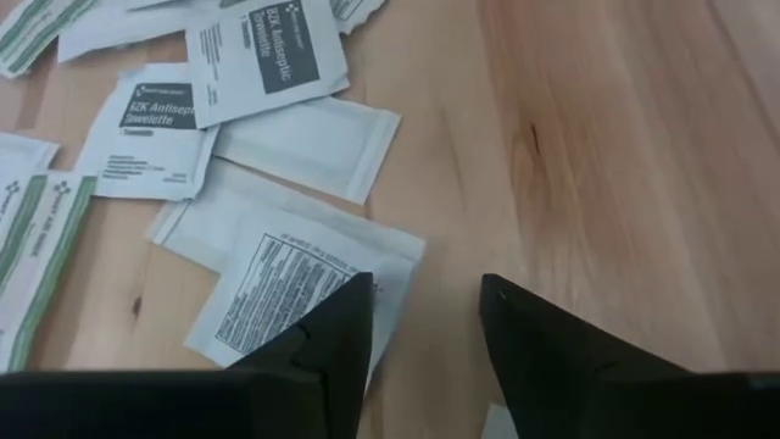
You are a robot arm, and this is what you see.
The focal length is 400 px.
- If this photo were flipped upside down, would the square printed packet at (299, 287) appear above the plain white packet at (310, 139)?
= yes
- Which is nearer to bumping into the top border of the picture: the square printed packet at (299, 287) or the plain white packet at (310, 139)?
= the plain white packet
